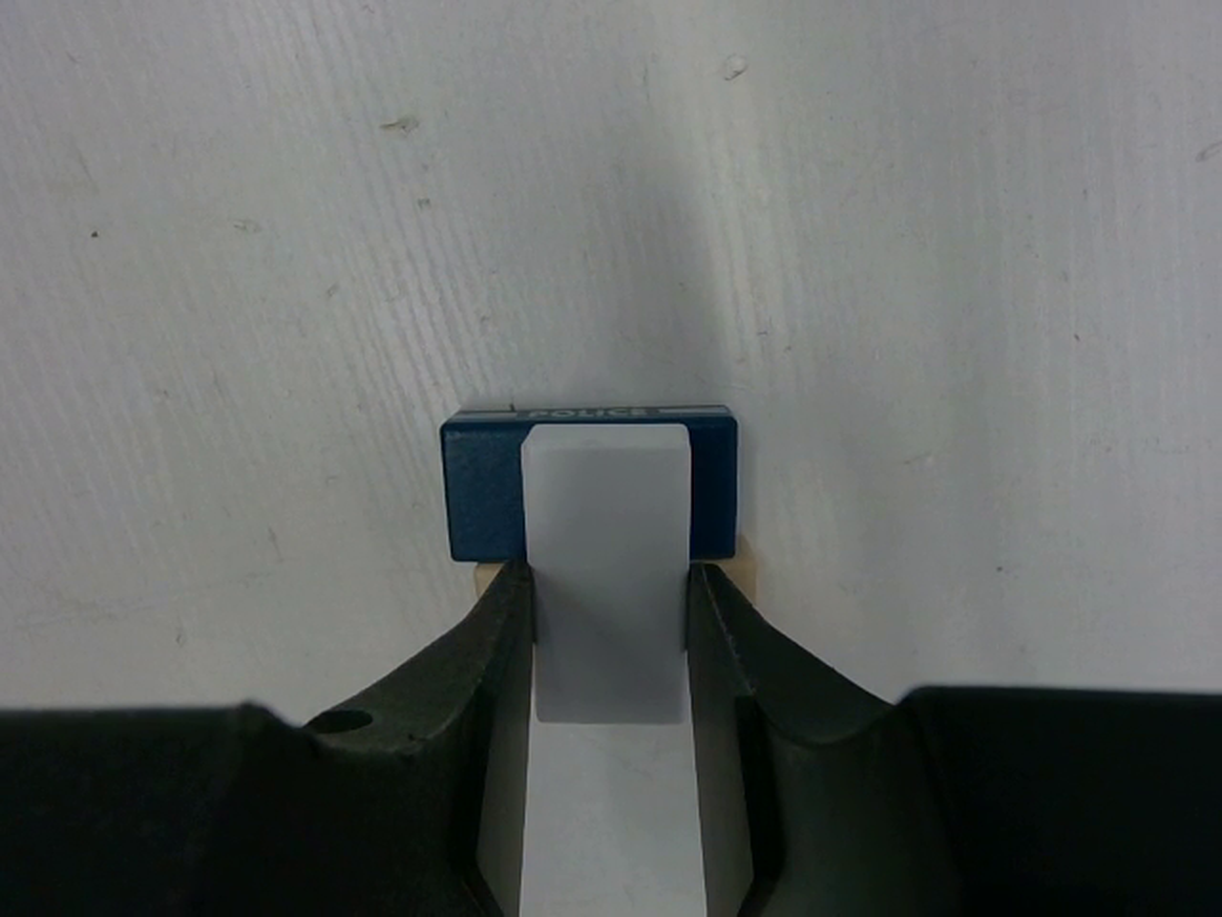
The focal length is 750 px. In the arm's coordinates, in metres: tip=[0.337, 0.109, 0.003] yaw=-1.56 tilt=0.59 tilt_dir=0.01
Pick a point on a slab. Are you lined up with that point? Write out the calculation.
Slab: pixel (608, 516)
Spot straight below the gripper: (619, 560)
Gap right in the picture ≈ -0.002 m
Gap up in the picture ≈ 0.012 m
Picture right, in the arm's axes = (cos(yaw), sin(yaw)) = (cos(-1.56), sin(-1.56)) = (0.011, -1.000)
Picture up, in the arm's axes = (-sin(yaw), cos(yaw)) = (1.000, 0.011)
Move = gap right · picture right + gap up · picture up = -0.002 · (0.011, -1.000) + 0.012 · (1.000, 0.011) = (0.012, 0.002) m
Goal = tip + move = (0.337, 0.109) + (0.012, 0.002) = (0.349, 0.111) m
Length of the move = √(0.012² + 0.002²) = 0.012 m
Lined up (within 0.02 m)? 0.012 < 0.02, so yes
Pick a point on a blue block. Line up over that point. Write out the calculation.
Blue block: pixel (487, 488)
Spot straight below the gripper: (619, 560)
Gap right in the picture ≈ -0.026 m
Gap up in the picture ≈ 0.014 m
Picture right, in the arm's axes = (cos(yaw), sin(yaw)) = (cos(-1.56), sin(-1.56)) = (0.011, -1.000)
Picture up, in the arm's axes = (-sin(yaw), cos(yaw)) = (1.000, 0.011)
Move = gap right · picture right + gap up · picture up = -0.026 · (0.011, -1.000) + 0.014 · (1.000, 0.011) = (0.014, 0.026) m
Goal = tip + move = (0.337, 0.109) + (0.014, 0.026) = (0.351, 0.135) m
Length of the move = √(0.014² + 0.026²) = 0.030 m
Lined up to begin with (within 0.02 m)? 0.030 ≥ 0.02, so no
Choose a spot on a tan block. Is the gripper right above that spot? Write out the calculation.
Tan block: pixel (747, 568)
Spot straight below the gripper: (619, 560)
Gap right in the picture ≈ 0.027 m
Gap up in the picture ≈ -0.005 m
Picture right, in the arm's axes = (cos(yaw), sin(yaw)) = (cos(-1.56), sin(-1.56)) = (0.011, -1.000)
Picture up, in the arm's axes = (-sin(yaw), cos(yaw)) = (1.000, 0.011)
Move = gap right · picture right + gap up · picture up = 0.027 · (0.011, -1.000) + (-0.005) · (1.000, 0.011) = (-0.005, -0.027) m
Goal = tip + move = (0.337, 0.109) + (-0.005, -0.027) = (0.332, 0.082) m
Length of the move = √((-0.005)² + (-0.027)²) = 0.027 m
Lined up (within 0.02 m)? 0.027 ≥ 0.02, so no
